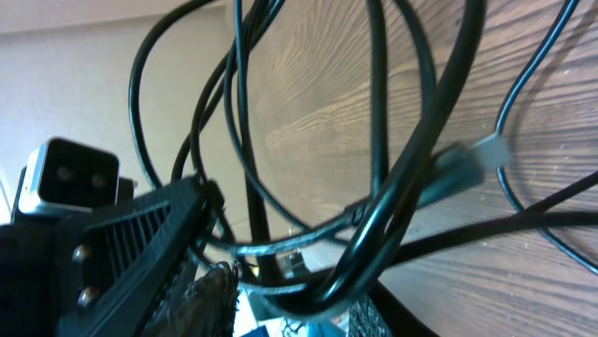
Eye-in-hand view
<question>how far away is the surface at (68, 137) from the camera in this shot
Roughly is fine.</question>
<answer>32 in</answer>
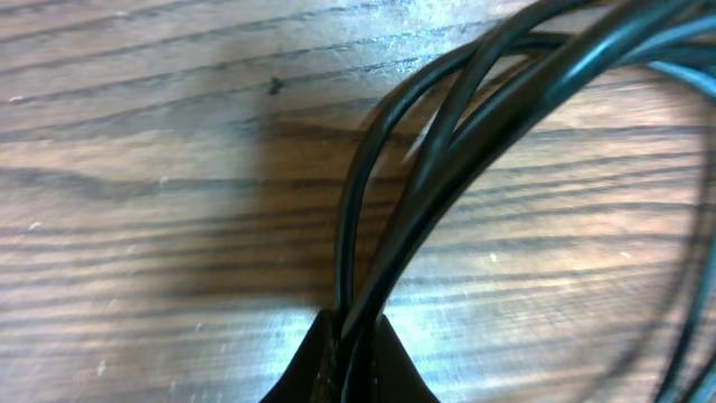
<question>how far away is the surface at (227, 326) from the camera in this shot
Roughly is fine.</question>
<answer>4 in</answer>
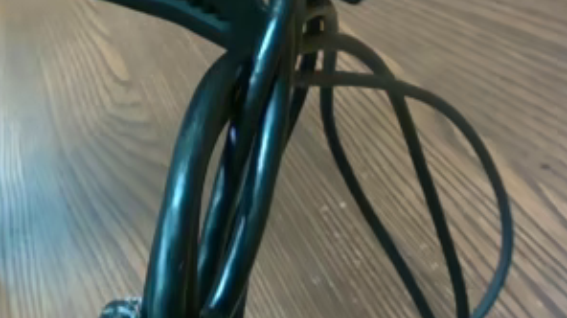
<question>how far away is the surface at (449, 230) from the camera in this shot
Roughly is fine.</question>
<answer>13 in</answer>
